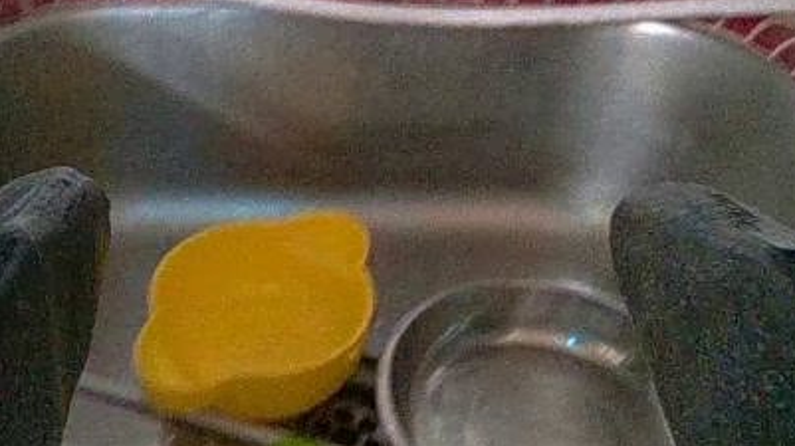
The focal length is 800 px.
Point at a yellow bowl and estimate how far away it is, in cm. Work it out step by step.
Location: (252, 308)
Endpoints: (147, 317), (373, 317)
Size in the image = 373 - 147 = 226 px
Physical size ≈ 9.9 cm
Distance = focal length * physical size / size in the image = 800 * 9.9 / 226 = 35.0 cm
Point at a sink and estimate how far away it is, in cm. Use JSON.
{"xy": [302, 119], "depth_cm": 43.9}
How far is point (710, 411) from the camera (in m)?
0.080
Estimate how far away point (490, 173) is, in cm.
45.1
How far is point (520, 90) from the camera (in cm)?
42.3
